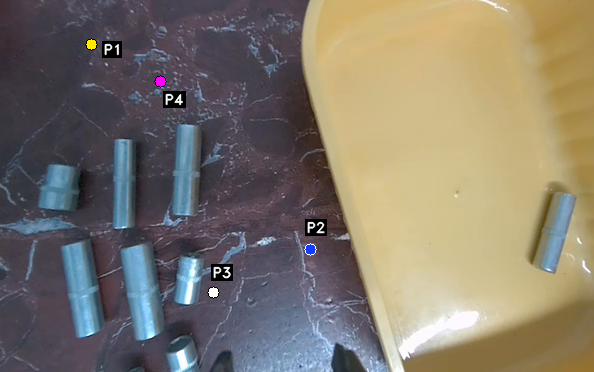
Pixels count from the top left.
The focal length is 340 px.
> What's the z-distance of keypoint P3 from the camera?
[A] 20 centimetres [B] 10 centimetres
[A]
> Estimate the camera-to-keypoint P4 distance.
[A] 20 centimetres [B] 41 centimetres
[A]
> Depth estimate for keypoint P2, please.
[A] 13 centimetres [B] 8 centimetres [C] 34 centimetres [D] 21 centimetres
[D]
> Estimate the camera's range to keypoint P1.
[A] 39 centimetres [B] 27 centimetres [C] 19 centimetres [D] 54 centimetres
[C]
